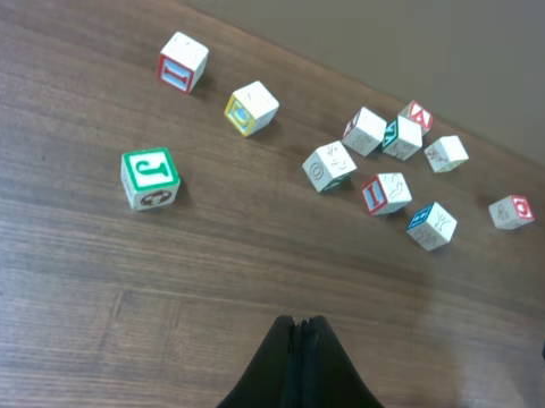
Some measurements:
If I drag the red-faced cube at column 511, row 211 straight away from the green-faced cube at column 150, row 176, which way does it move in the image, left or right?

right

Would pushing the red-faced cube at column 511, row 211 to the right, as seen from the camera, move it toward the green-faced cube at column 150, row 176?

no

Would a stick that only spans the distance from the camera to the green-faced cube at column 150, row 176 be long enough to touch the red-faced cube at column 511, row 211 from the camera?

no

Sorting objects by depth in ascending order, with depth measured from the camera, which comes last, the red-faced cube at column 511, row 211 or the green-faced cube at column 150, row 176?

the red-faced cube

